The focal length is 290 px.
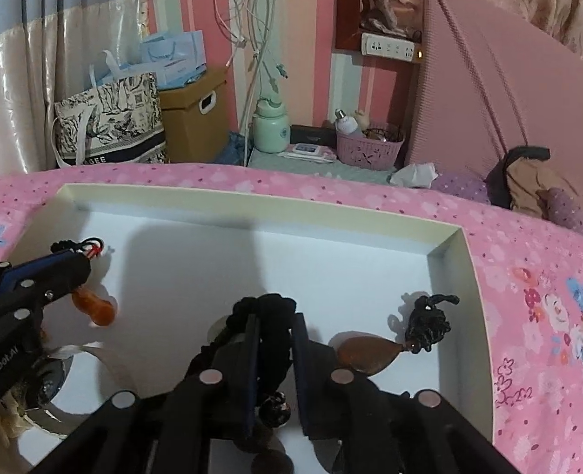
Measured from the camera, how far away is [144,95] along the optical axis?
1.535ft

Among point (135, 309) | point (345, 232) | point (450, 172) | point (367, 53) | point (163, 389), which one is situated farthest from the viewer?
point (450, 172)

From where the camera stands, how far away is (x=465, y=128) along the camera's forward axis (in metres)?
0.620

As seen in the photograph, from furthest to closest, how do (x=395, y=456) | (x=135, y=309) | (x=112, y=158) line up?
(x=112, y=158), (x=135, y=309), (x=395, y=456)

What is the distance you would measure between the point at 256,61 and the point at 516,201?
0.809 m

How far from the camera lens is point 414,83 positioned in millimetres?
667

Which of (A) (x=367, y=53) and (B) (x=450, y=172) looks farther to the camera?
(B) (x=450, y=172)

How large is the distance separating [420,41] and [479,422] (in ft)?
2.588

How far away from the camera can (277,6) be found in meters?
0.586

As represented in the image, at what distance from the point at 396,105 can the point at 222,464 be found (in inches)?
35.33

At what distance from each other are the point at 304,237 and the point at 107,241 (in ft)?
0.507

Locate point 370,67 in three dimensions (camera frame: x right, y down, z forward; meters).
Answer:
(0.228, -0.478, 0.688)

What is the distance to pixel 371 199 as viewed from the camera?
0.225 metres

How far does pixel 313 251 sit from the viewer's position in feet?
0.637

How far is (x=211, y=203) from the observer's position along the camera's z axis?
19.4cm

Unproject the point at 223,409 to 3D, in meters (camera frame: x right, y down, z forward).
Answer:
(-0.018, 0.047, 0.066)

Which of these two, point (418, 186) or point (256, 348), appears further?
point (418, 186)

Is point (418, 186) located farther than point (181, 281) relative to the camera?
Yes

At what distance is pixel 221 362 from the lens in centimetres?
8.5

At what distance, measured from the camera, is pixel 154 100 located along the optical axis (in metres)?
0.501

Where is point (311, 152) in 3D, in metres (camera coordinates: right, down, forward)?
(0.062, -0.246, 0.818)

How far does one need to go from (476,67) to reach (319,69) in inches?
17.21

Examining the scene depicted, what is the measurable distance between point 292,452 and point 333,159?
0.777 m
